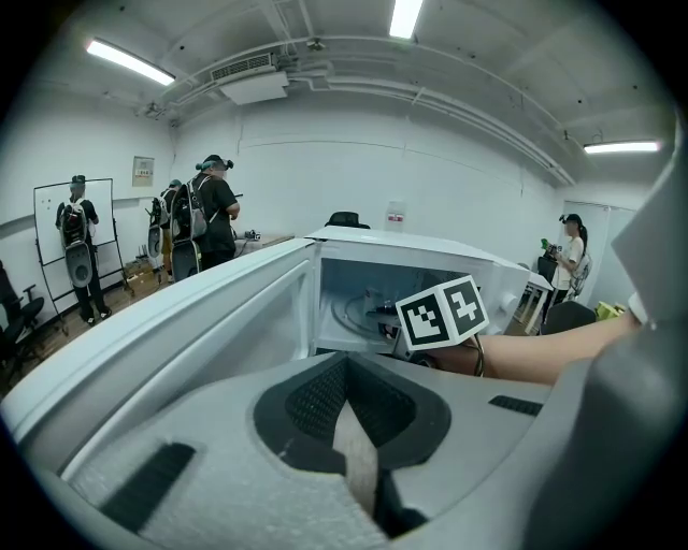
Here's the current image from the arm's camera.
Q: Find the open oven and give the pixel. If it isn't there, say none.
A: x=431, y=251
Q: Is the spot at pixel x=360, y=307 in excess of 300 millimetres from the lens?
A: yep
